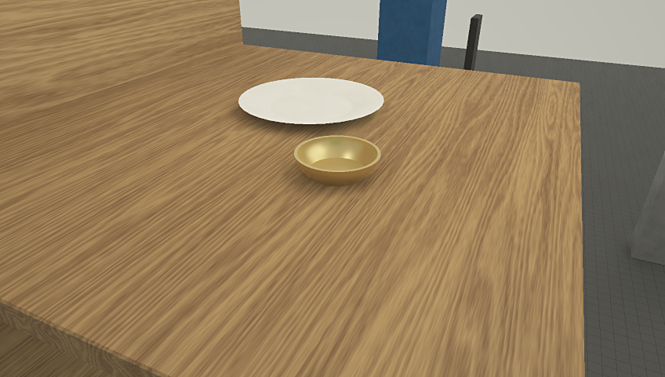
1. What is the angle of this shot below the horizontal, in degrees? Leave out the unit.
29
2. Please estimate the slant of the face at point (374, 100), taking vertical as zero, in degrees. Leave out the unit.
74
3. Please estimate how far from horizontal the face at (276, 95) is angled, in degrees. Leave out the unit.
17
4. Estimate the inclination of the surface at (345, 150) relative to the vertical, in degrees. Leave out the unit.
35
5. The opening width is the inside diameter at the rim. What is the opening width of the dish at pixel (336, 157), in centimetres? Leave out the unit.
10
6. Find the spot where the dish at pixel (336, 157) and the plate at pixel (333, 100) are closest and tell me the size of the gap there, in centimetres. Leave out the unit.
7
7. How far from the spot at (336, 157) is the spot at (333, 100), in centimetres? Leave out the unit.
23
